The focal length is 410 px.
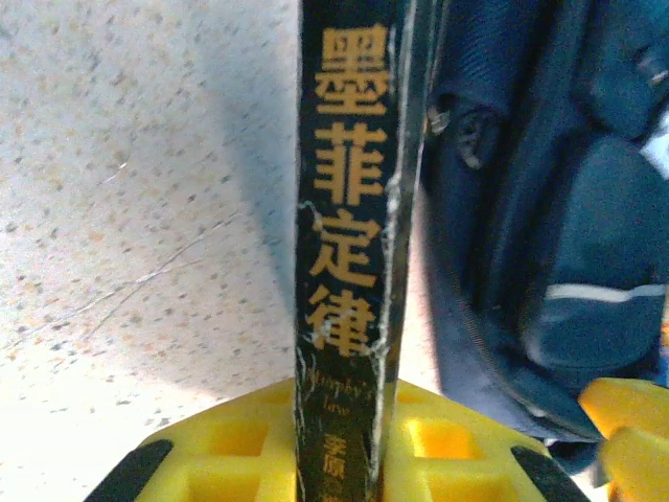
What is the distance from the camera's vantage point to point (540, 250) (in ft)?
0.782

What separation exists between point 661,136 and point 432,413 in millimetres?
372

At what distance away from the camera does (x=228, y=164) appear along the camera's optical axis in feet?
0.645

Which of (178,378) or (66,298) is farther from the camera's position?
(178,378)

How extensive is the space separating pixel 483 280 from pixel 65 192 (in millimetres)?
224

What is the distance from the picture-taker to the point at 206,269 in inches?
7.69

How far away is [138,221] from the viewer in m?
0.177

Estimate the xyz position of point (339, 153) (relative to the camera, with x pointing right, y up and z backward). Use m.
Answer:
(0.001, 0.012, -0.050)

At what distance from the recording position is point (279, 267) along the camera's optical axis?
21.7 cm

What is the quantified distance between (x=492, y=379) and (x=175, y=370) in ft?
0.618

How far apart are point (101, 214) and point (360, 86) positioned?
0.515 ft

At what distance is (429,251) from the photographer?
27.1 centimetres

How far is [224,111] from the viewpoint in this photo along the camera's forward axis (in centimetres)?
19.3

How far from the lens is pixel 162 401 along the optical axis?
7.46 inches

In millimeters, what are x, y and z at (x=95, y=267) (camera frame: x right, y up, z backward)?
(-100, -7, -169)

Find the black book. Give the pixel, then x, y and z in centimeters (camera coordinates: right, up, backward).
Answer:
(350, 241), at (0.2, 0.1, -5.1)

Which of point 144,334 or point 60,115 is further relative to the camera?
point 144,334

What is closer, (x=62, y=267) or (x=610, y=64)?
(x=62, y=267)
